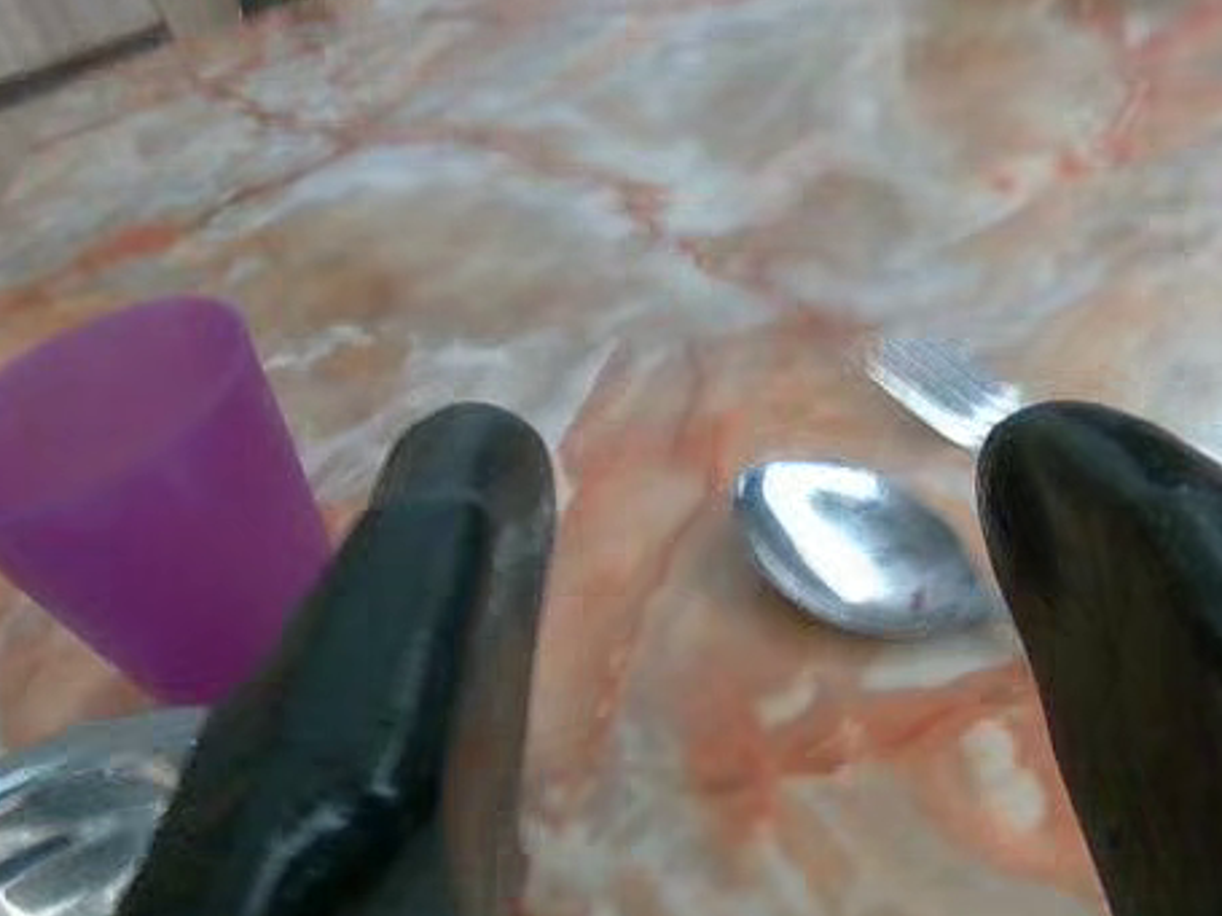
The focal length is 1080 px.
Does the spoon measure wider than 7 cm across? Format: JSON

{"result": false}

Distance from camera: which is greater, the fork or the spoon? Format: JSON

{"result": "fork"}

